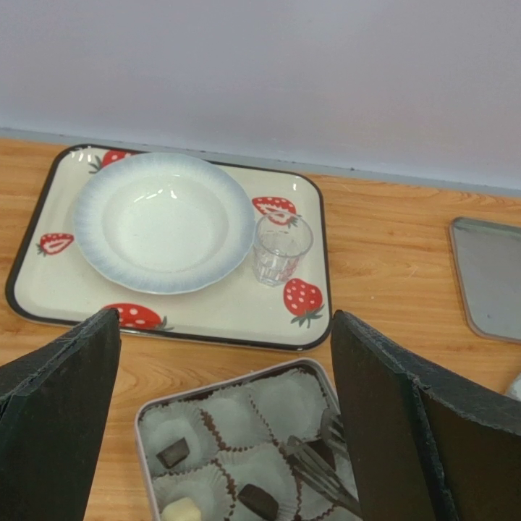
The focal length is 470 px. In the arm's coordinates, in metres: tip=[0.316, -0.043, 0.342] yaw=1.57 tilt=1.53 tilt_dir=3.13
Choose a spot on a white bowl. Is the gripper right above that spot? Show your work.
White bowl: pixel (163, 222)
Going straight down, the gripper lands at: (174, 512)
Error right in the image: about -0.037 m
Error up in the image: about 0.311 m
Image right, in the arm's axes = (cos(yaw), sin(yaw)) = (cos(1.57), sin(1.57)) = (0.001, 1.000)
Image up, in the arm's axes = (-sin(yaw), cos(yaw)) = (-1.000, 0.001)
Move = error right * image right + error up * image up = -0.037 * (0.001, 1.000) + 0.311 * (-1.000, 0.001) = (-0.311, -0.037) m
Goal = tip + move = (0.316, -0.043) + (-0.311, -0.037) = (0.005, -0.080) m
Distance to move = sqrt((-0.311)^2 + (-0.037)^2) = 0.313 m
Lined up (within 0.02 m)? 0.313 >= 0.02, so no
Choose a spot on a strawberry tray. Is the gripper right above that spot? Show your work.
Strawberry tray: pixel (236, 315)
Going straight down, the gripper lands at: (174, 512)
Error right in the image: about 0.055 m
Error up in the image: about 0.200 m
Image right, in the arm's axes = (cos(yaw), sin(yaw)) = (cos(1.57), sin(1.57)) = (0.001, 1.000)
Image up, in the arm's axes = (-sin(yaw), cos(yaw)) = (-1.000, 0.001)
Move = error right * image right + error up * image up = 0.055 * (0.001, 1.000) + 0.200 * (-1.000, 0.001) = (-0.200, 0.055) m
Goal = tip + move = (0.316, -0.043) + (-0.200, 0.055) = (0.116, 0.012) m
Distance to move = sqrt((-0.200)^2 + 0.055^2) = 0.207 m
Lined up (within 0.02 m)? 0.207 >= 0.02, so no
